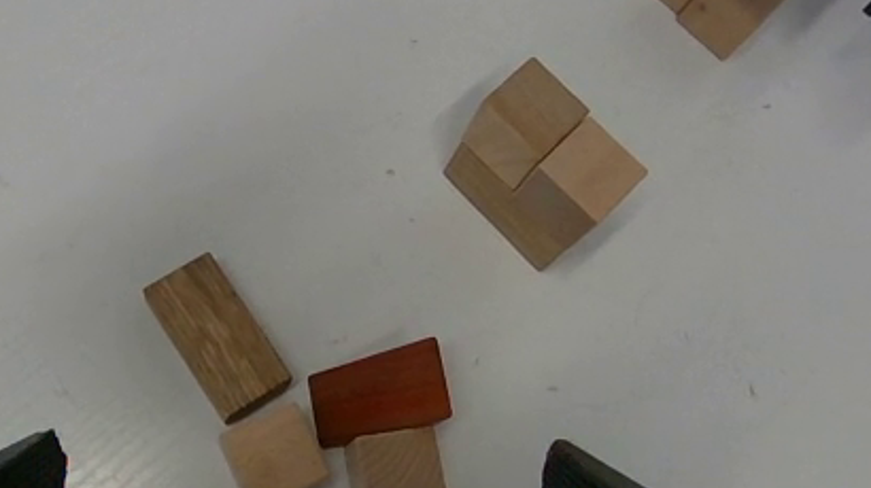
Should the camera pan right to bring the plain cube at pixel (275,457) to the centre of the shot?
Answer:
no
Which side of the plain cube at pixel (275,457) do I nudge, right or left, so it ends up closer to the middle of the image?
Answer:
left
